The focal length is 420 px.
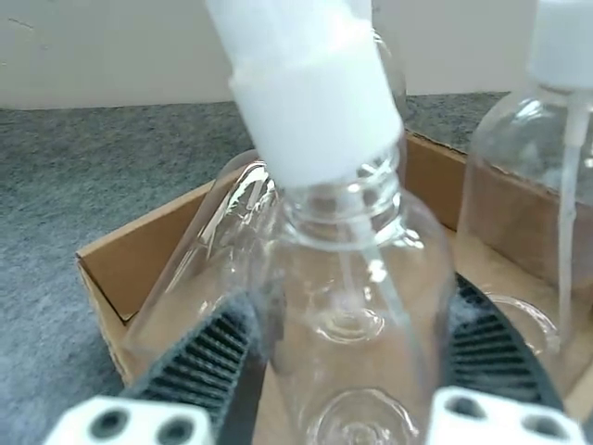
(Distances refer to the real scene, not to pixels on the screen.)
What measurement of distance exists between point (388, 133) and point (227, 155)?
9.09 inches

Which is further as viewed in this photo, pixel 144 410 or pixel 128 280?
pixel 128 280

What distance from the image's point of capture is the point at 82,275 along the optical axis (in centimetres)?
16.2

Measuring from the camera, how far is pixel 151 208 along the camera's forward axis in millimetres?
254

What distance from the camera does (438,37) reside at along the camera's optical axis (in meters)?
0.293

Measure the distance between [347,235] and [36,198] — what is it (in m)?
0.273

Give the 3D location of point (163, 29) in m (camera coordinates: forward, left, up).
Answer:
(0.328, 0.104, 0.151)

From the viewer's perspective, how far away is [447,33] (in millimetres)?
291

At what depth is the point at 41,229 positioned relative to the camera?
25.4cm

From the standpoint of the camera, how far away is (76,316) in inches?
7.79

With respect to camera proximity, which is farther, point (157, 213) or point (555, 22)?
point (157, 213)

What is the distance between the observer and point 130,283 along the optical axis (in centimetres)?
17.9

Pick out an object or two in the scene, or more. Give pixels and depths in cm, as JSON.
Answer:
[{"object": "bottle", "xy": [347, 269], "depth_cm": 8.3}]

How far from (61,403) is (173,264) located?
0.223ft

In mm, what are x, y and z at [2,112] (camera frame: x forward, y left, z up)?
(405, 284, 106)

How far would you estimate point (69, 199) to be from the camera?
0.900 ft

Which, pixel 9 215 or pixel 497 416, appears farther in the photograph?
pixel 9 215
